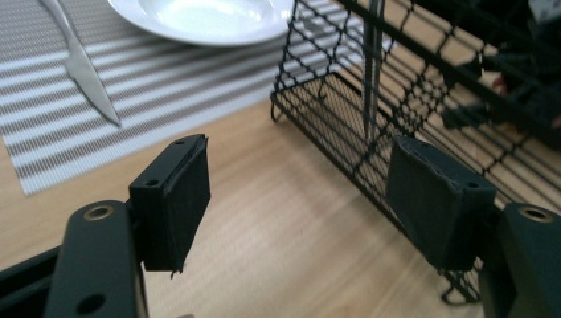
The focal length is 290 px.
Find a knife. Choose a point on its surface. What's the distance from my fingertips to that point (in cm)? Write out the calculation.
Where the fingertips would meet: pixel (293, 146), depth ~ 10.8 cm
Knife: pixel (81, 69), depth ~ 26.2 cm
Forward = object depth - fingertip depth = 26.2 - 10.8 = 15.4 cm
Right of the fingertips ~ -18.8 cm
Down from the fingertips ~ -7.8 cm
Total distance = sqrt(forward**2 + right**2 + down**2) = sqrt(15.4**2 + (-18.8)**2 + (-7.8)**2) = 25.5 cm
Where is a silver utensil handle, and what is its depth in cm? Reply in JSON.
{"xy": [73, 36], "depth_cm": 28.9}
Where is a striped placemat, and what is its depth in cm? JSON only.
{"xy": [177, 84], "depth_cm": 27.5}
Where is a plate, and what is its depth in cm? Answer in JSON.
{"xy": [205, 23], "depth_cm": 34.1}
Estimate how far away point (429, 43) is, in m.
0.43
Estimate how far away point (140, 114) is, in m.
0.24
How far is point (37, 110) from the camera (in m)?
0.23
